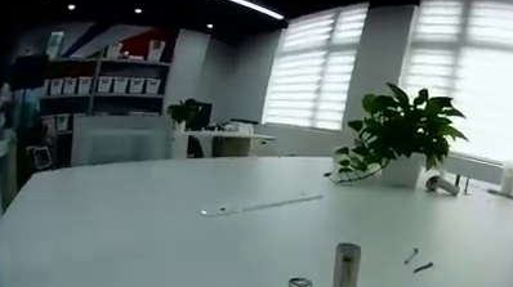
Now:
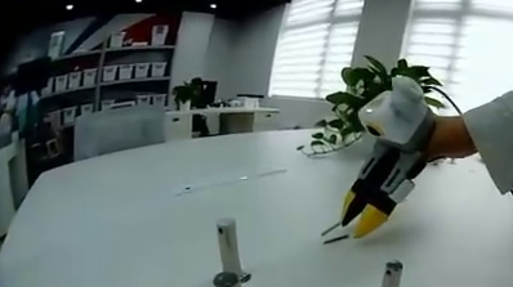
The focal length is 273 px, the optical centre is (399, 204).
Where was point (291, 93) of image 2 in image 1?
[285, 121]
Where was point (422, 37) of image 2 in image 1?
[420, 68]
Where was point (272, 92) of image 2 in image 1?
[266, 119]
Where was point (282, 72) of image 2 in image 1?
[277, 99]
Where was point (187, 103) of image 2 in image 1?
[182, 124]
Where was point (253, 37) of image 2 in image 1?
[248, 62]
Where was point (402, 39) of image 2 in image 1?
[400, 69]
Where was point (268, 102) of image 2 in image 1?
[262, 129]
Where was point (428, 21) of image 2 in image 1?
[426, 52]
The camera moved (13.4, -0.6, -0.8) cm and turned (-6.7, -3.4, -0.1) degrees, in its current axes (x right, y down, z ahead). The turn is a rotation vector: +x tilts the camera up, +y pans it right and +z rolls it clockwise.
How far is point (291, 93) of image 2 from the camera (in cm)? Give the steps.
Same point in image 1: (285, 121)
Lens distortion: too large to triangulate
Estimated depth ≈ 354.8 cm
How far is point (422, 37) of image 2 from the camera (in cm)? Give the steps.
Same point in image 1: (420, 68)
Lens distortion: too large to triangulate
Estimated depth ≈ 244.9 cm
